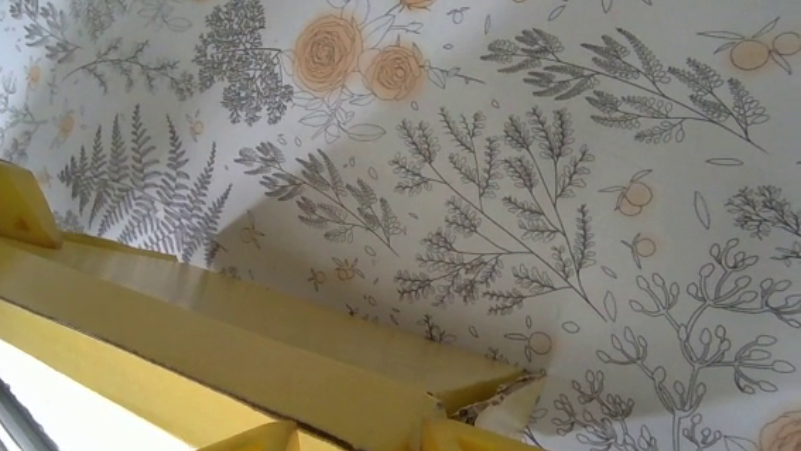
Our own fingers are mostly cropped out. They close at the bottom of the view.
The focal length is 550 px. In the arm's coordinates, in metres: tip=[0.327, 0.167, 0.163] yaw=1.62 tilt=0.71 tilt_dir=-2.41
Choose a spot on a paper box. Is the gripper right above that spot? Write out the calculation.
Paper box: at (181, 321)
Where the gripper would land: (374, 438)
Gap right in the image ~ -0.057 m
Gap up in the image ~ 0.020 m
Image right, in the arm's axes = (cos(yaw), sin(yaw)) = (cos(1.62), sin(1.62)) = (-0.049, 0.999)
Image up, in the arm's axes = (-sin(yaw), cos(yaw)) = (-0.999, -0.049)
Move = gap right * image right + gap up * image up = -0.057 * (-0.049, 0.999) + 0.020 * (-0.999, -0.049) = (-0.017, -0.058) m
New position = tip + move = (0.327, 0.167) + (-0.017, -0.058) = (0.310, 0.109) m
Distance to move = sqrt((-0.017)**2 + (-0.058)**2) = 0.060 m
Lined up (within 0.02 m)? 0.060 >= 0.02, so no
